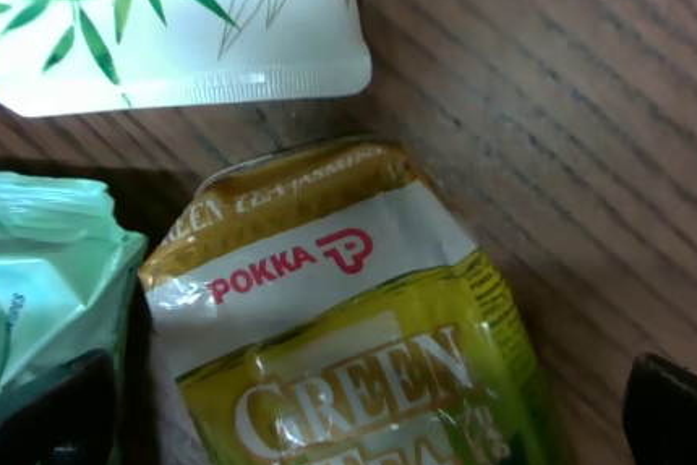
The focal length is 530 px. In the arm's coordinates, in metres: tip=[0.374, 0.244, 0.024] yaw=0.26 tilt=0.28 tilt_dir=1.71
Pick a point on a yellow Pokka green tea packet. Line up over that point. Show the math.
Yellow Pokka green tea packet: pixel (349, 354)
Going straight down, the gripper lands at: (367, 384)
Gap right in the picture ≈ -0.003 m
Gap up in the picture ≈ 0.007 m
Picture right, in the arm's axes = (cos(yaw), sin(yaw)) = (cos(0.26), sin(0.26)) = (0.966, 0.257)
Picture up, in the arm's axes = (-sin(yaw), cos(yaw)) = (-0.257, 0.966)
Move = gap right × picture right + gap up × picture up = -0.003 × (0.966, 0.257) + 0.007 × (-0.257, 0.966) = (-0.005, 0.006) m
New position = tip + move = (0.374, 0.244) + (-0.005, 0.006) = (0.369, 0.250) m
Length of the move = √((-0.005)² + 0.006²) = 0.008 m
Already lined up (within 0.02 m)? 0.008 < 0.02, so yes
